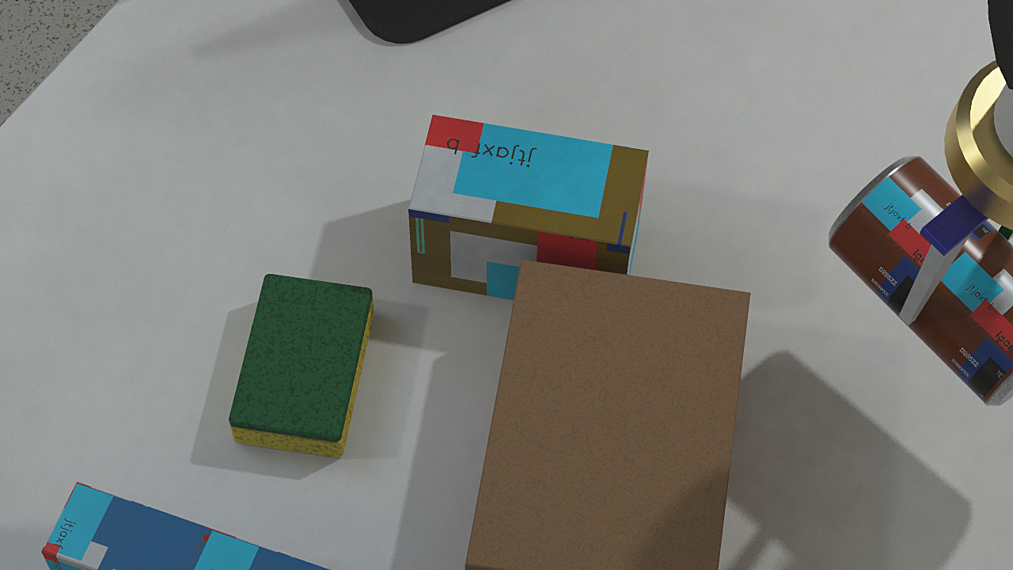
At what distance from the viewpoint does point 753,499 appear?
3.639 ft

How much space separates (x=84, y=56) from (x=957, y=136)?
1.915ft

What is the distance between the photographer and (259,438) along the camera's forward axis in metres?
1.111

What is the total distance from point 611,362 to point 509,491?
0.091 metres

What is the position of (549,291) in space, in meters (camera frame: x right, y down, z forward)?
(0.023, 0.004, 1.094)

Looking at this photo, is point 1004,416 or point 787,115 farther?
point 787,115

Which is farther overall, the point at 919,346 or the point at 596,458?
the point at 919,346

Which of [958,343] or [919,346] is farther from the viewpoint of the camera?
[919,346]

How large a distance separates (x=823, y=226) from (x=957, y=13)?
0.183m

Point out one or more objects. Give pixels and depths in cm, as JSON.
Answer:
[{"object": "sponge", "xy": [302, 366], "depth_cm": 111.6}]

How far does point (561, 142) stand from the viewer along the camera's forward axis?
1.126m

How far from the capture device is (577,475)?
3.412 feet

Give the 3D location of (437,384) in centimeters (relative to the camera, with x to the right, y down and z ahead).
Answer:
(-3.9, 5.5, 114.2)

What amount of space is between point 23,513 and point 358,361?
0.649 feet

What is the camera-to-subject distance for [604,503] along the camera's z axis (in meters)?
1.033

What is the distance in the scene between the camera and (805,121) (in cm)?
123.3

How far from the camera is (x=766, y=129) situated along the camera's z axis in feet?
4.036

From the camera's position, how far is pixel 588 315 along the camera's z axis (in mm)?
1087
